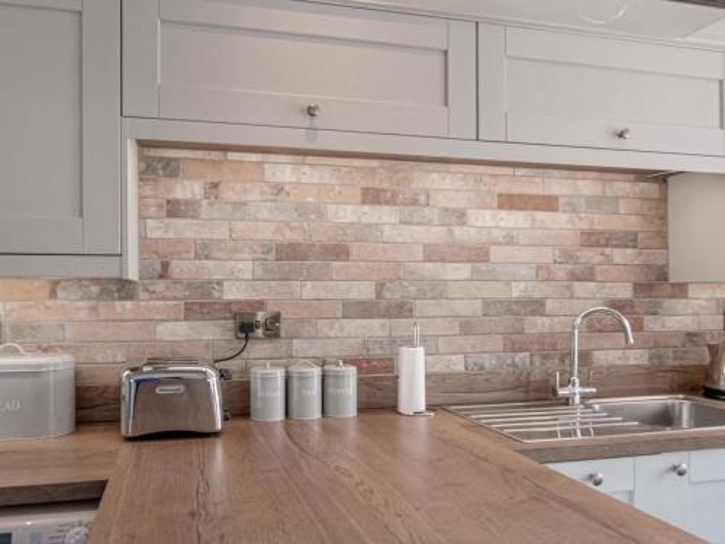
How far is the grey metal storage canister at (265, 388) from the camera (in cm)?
192.2
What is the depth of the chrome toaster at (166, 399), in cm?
169.2
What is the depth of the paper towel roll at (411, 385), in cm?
202.3
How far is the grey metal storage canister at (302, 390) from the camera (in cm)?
193.8
